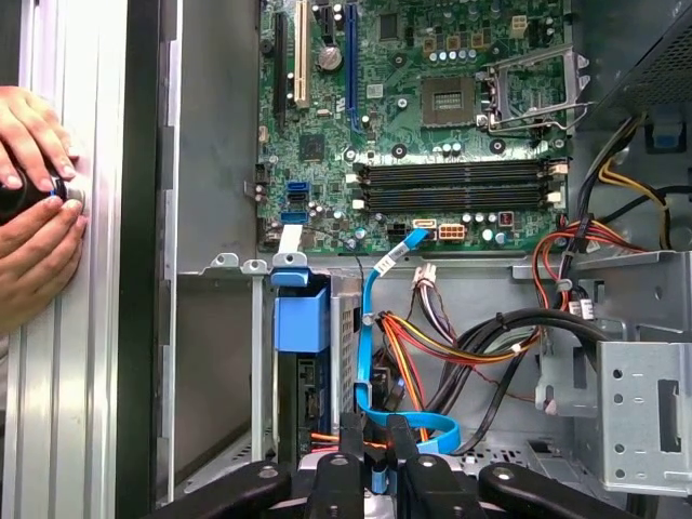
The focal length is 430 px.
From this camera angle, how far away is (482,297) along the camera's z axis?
1.093ft

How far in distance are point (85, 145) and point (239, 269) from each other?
307mm

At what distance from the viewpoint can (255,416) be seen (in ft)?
0.689

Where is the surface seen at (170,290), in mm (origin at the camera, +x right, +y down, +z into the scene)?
(-86, 12, 208)

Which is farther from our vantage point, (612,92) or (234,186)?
(234,186)

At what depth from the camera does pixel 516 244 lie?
320 mm

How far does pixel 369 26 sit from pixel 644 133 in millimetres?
229

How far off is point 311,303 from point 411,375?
0.105 metres

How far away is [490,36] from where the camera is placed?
1.080 ft

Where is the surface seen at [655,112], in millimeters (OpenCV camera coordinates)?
(213, -105, 291)

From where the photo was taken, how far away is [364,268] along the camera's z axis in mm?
349

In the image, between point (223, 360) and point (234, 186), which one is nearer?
point (223, 360)

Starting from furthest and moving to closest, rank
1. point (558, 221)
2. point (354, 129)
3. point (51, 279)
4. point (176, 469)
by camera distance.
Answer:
point (51, 279) > point (354, 129) > point (558, 221) > point (176, 469)

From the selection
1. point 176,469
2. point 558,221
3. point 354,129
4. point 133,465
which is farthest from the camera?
point 354,129

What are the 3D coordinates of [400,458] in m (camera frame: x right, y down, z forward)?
(0.015, 0.052, 0.114)

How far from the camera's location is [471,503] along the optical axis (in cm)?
8.8

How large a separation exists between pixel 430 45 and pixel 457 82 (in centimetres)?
3.6

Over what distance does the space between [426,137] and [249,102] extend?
0.486 feet

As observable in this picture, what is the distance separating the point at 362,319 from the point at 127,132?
0.562ft

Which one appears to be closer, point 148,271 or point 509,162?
point 148,271

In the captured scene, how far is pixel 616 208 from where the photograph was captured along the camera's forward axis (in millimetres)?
315

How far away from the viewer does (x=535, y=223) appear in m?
0.318

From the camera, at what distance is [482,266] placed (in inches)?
13.09
